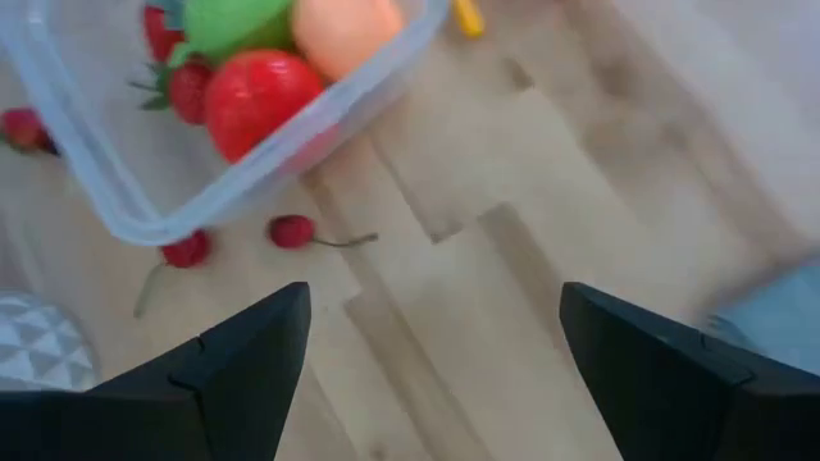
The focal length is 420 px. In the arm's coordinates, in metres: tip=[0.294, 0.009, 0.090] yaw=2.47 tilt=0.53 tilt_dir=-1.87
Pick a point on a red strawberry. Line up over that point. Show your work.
Red strawberry: at (262, 99)
Going straight down, the gripper lands at: (473, 293)
Offset right in the image ≈ -0.087 m
Offset up in the image ≈ 0.084 m
Image right, in the arm's axes = (cos(yaw), sin(yaw)) = (cos(2.47), sin(2.47)) = (-0.783, 0.622)
Image up, in the arm's axes = (-sin(yaw), cos(yaw)) = (-0.622, -0.783)
Move = offset right * image right + offset up * image up = -0.087 * (-0.783, 0.622) + 0.084 * (-0.622, -0.783) = (0.016, -0.120) m
New position = tip + move = (0.294, 0.009) + (0.016, -0.120) = (0.310, -0.111) m
Length of the move = sqrt(0.016^2 + (-0.120)^2) = 0.121 m
Lined up before the move (within 0.02 m)? 0.121 >= 0.02, so no
